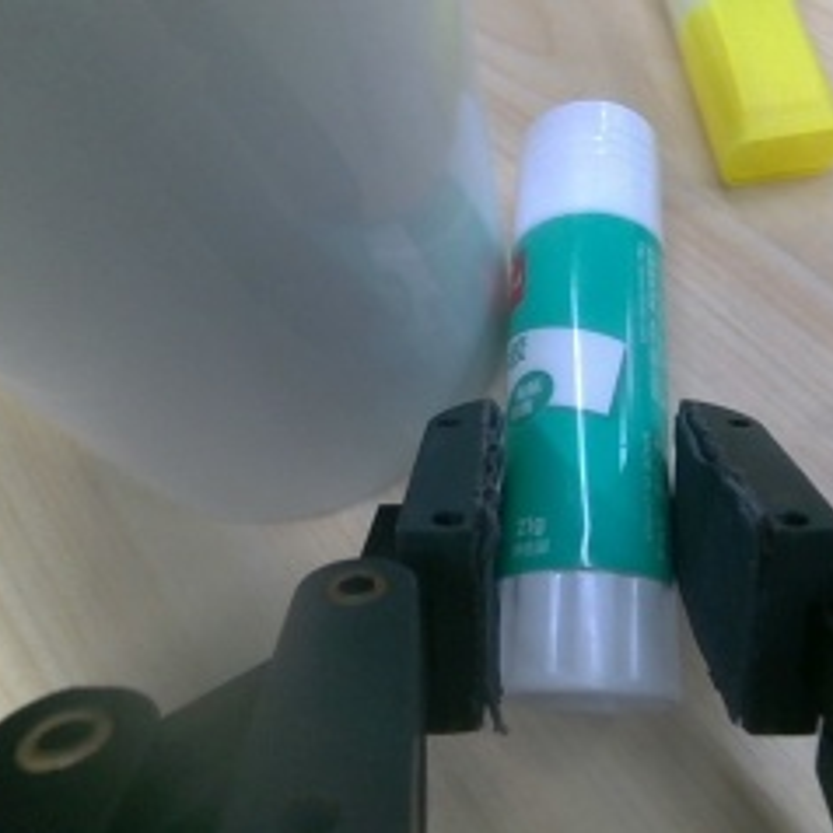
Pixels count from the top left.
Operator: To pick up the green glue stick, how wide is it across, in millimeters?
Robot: 20
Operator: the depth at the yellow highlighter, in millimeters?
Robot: 143
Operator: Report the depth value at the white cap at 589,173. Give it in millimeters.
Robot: 115
